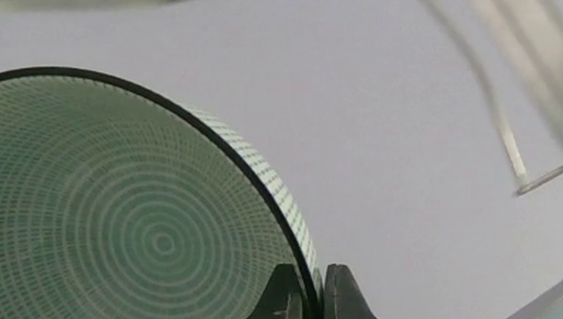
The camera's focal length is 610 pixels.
estimated 3D distance, point <149, 281> to point <163, 162> ... 3.8 centimeters
farther from camera (point <200, 173> vs point <290, 284>) ... point <200, 173>
lens-to-point <362, 308> distance ... 10.8 centimeters
